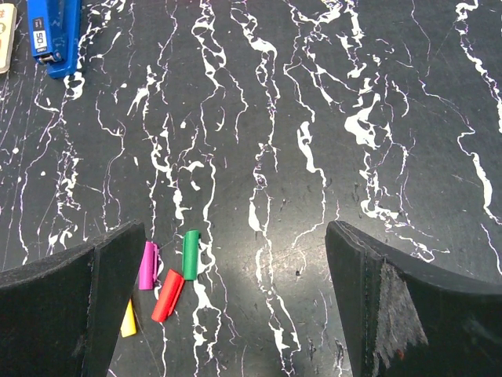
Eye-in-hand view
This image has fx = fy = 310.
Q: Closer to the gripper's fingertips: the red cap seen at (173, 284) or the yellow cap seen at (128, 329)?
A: red cap
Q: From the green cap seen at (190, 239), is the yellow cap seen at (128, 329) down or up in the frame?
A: down
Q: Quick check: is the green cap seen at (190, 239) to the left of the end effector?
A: yes
